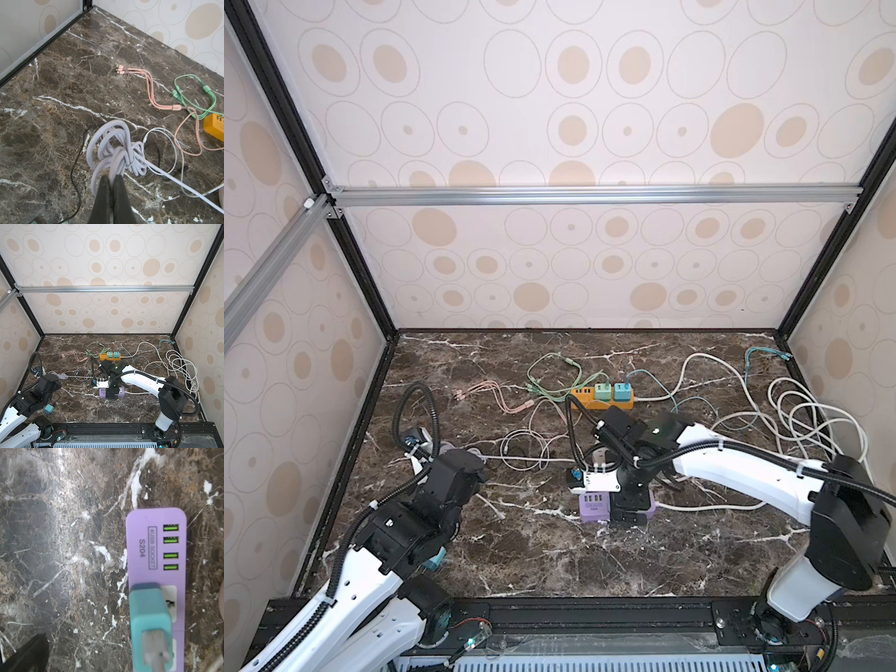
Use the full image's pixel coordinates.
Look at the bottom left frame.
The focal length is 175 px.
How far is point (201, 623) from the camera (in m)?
0.192
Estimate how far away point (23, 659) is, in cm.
7.6
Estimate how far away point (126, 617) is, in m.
0.189
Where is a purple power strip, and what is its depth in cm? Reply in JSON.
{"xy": [155, 539], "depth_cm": 14.1}
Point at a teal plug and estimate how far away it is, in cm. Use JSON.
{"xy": [150, 617], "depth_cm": 10.6}
